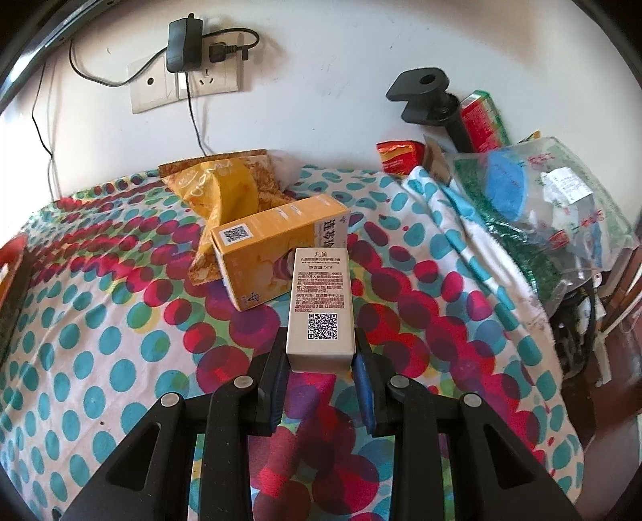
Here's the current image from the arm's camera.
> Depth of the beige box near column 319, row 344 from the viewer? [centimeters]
Its depth is about 9.9 centimeters.
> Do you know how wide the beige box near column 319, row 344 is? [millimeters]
I'd say 28 millimeters.
